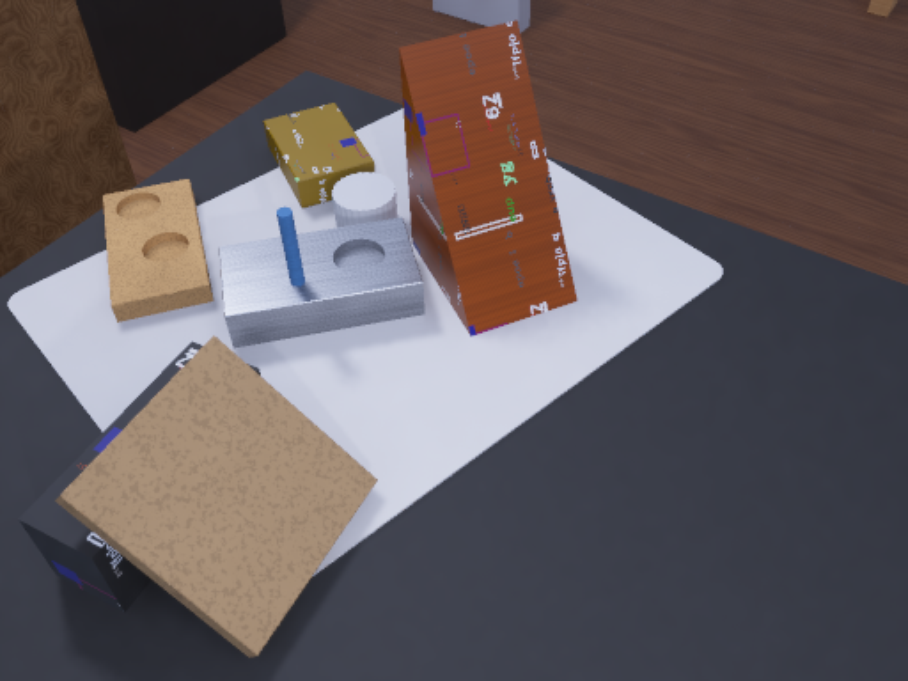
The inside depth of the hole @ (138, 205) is 0.6 centimeters.
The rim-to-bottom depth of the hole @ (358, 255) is 0.6 centimeters.
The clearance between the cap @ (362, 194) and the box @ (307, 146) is 1.1 centimeters.
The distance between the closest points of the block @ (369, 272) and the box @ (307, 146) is 5.9 centimeters.
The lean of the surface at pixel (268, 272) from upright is 90 degrees.
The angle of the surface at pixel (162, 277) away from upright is 90 degrees.
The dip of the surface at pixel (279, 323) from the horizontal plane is 90 degrees.
